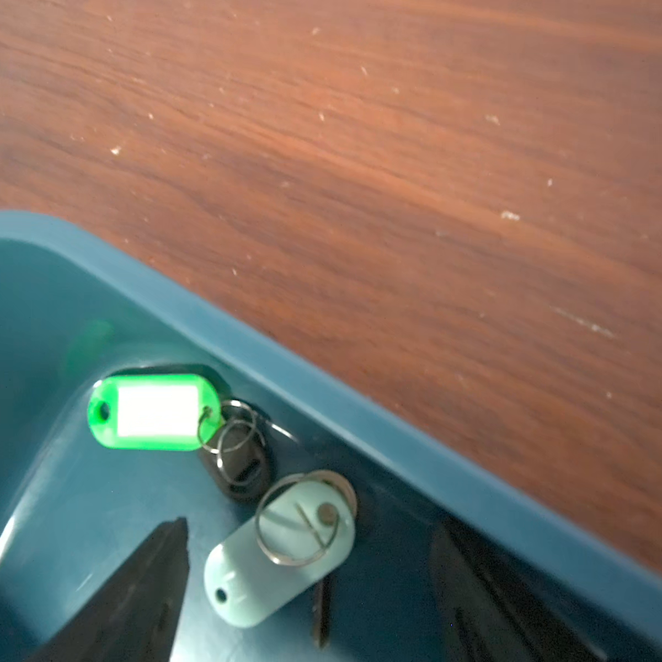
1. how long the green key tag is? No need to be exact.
It's about 43 millimeters long.
